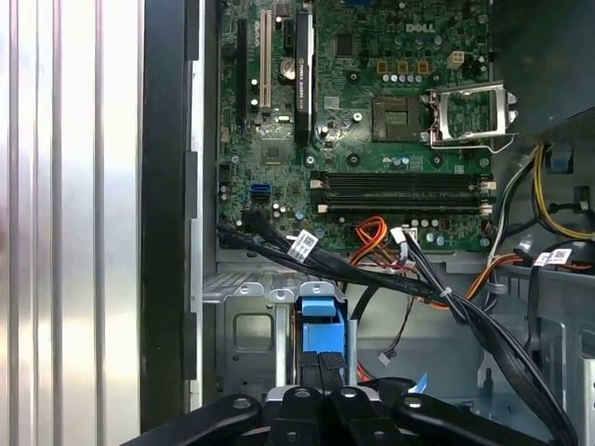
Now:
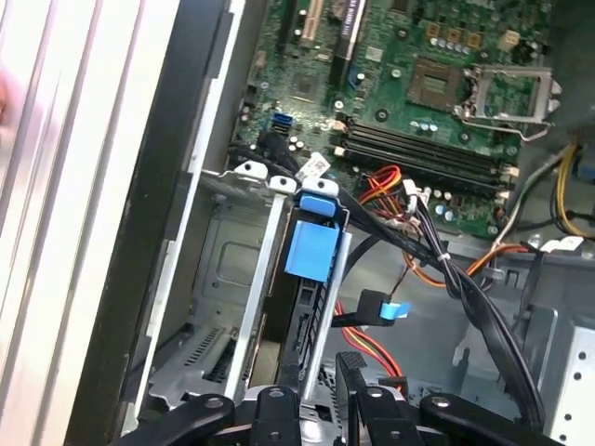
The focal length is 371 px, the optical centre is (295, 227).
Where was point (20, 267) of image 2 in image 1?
[45, 386]
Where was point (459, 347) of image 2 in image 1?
[481, 370]
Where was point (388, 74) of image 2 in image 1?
[350, 119]
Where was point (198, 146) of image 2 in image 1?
[194, 285]
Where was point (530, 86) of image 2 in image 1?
[487, 97]
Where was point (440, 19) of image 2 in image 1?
[385, 53]
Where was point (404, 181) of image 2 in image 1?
[392, 230]
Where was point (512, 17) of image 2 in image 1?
[454, 35]
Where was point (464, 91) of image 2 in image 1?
[426, 117]
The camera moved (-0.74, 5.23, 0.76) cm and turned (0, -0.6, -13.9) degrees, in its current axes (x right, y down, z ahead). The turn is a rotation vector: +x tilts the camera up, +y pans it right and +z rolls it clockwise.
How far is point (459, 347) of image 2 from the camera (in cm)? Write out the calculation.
Match in image 1: (481, 370)
Lens distortion: small
Without the rotation = (481, 370) rotated by (0, 0.6, 13.9) degrees = (446, 412)
Parallax in y = 412 − 347 = 65 px
Pixels from centre = 412 − 227 = 185 px
Depth = (focal length × move down − pixels from centre × move ahead) ÷ parallax = (371 × 5.23 − 185 × 0.76) ÷ 65 = (1940.33 − 140.6) ÷ 65 = 1799.73 ÷ 65 = 27.7 cm
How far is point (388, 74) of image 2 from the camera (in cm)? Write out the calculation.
Match in image 1: (350, 119)
Lens distortion: small
Without the rotation = (350, 119) rotated by (0, 0.6, 13.9) degrees = (378, 136)
Parallax in y = 136 − 74 = 62 px
Pixels from centre = 136 − 227 = -91 px
Depth = (focal length × move down − pixels from centre × move ahead) ÷ parallax = (371 × 5.23 − (-91) × 0.76) ÷ 62 = (1940.33 − (-69.16)) ÷ 62 = 2009.49 ÷ 62 = 32.4 cm
